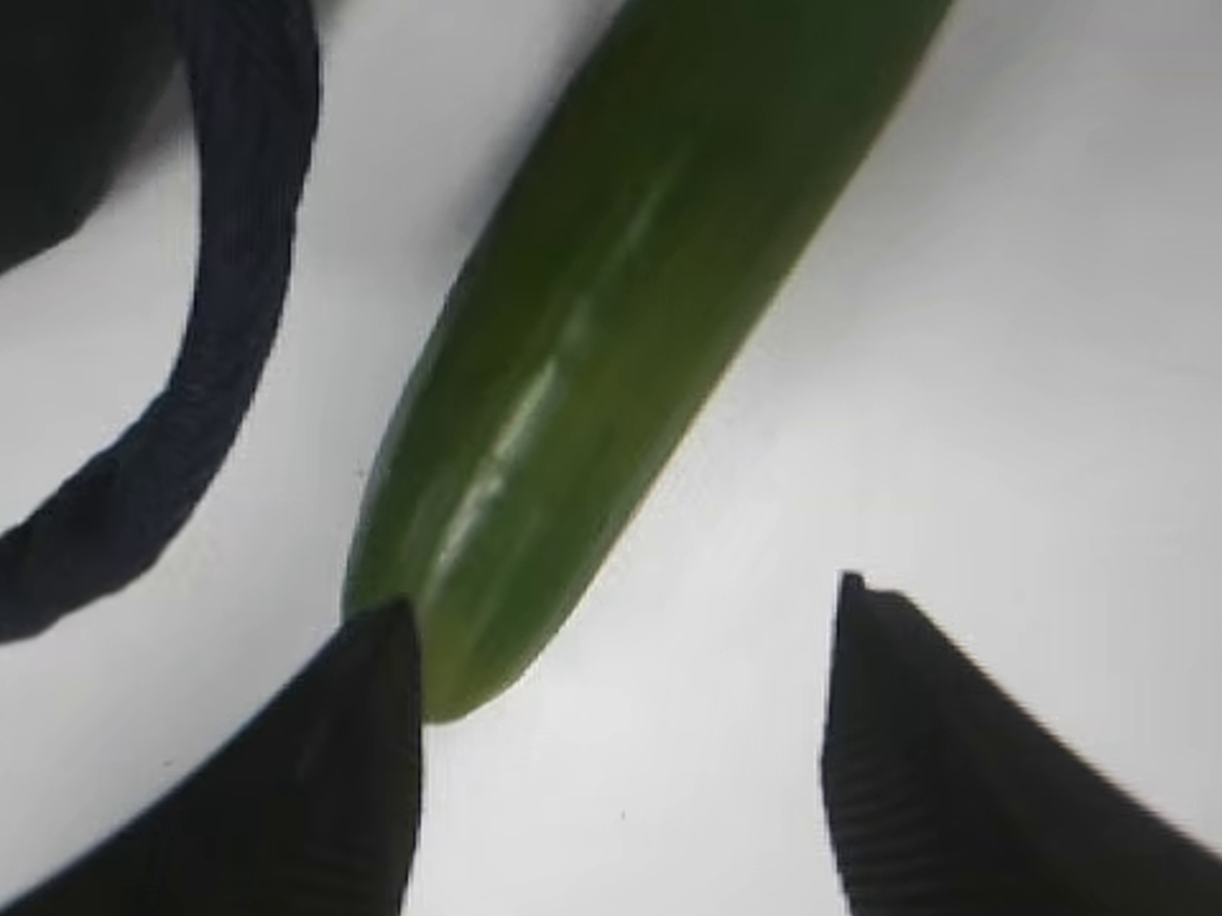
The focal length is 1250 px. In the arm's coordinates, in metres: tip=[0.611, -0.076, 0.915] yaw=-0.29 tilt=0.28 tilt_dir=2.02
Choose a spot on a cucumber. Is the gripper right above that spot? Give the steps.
Cucumber: at (741, 85)
Spot straight below the gripper: (730, 420)
Error right in the image ≈ 0.004 m
Error up in the image ≈ 0.060 m
Image right, in the arm's axes = (cos(yaw), sin(yaw)) = (cos(-0.29), sin(-0.29)) = (0.958, -0.286)
Image up, in the arm's axes = (-sin(yaw), cos(yaw)) = (0.286, 0.958)
Move = error right * image right + error up * image up = 0.004 * (0.958, -0.286) + 0.060 * (0.286, 0.958) = (0.021, 0.056) m
New position = tip + move = (0.611, -0.076) + (0.021, 0.056) = (0.632, -0.020) m
Distance to move = sqrt(0.021^2 + 0.056^2) = 0.060 m
Lined up (within 0.02 m)? 0.060 >= 0.02, so no
